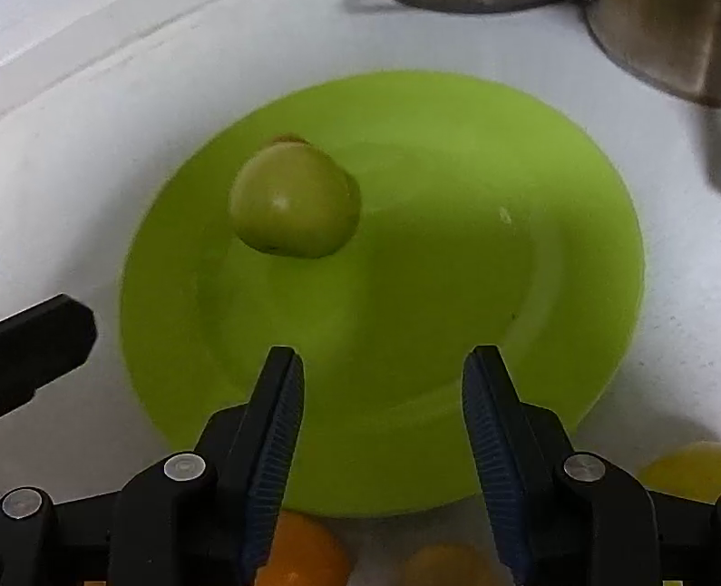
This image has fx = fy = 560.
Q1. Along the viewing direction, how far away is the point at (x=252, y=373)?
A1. ~0.22 m

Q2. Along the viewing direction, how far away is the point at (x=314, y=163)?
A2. ~0.22 m

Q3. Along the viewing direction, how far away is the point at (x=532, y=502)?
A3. ~0.08 m

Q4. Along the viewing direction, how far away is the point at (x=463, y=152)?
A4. ~0.26 m

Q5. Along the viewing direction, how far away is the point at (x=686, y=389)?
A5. ~0.18 m

